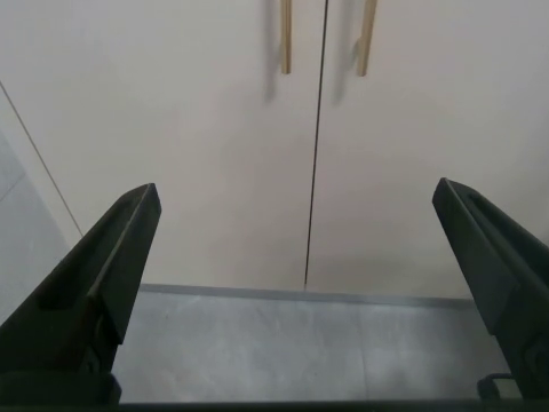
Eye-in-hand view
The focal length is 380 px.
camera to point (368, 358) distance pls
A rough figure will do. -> It's roughly 72cm from the lens.
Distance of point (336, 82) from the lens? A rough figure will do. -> 42cm.
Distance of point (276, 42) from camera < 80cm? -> Yes.
